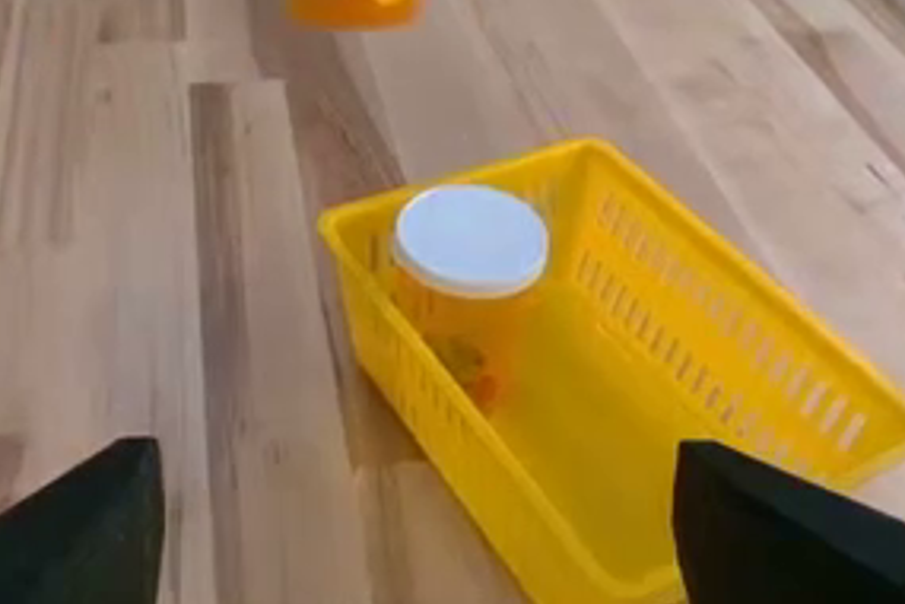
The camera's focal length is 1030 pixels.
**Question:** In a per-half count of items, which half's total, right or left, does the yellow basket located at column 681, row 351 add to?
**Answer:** right

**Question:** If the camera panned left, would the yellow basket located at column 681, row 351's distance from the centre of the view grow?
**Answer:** yes

